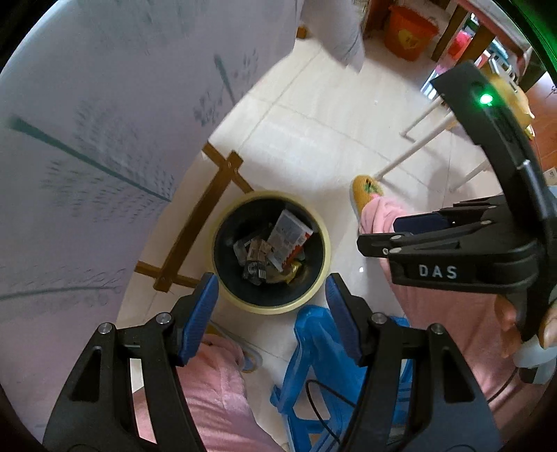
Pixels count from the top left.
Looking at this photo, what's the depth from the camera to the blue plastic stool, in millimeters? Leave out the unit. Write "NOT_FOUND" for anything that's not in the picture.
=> 488
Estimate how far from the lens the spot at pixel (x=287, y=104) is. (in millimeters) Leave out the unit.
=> 806
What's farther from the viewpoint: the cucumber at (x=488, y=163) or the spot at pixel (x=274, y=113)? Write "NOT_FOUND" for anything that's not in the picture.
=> NOT_FOUND
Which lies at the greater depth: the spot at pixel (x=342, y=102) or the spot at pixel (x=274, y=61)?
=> spot at pixel (x=342, y=102)
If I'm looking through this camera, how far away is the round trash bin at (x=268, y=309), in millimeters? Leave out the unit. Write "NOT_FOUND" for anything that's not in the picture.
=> 431
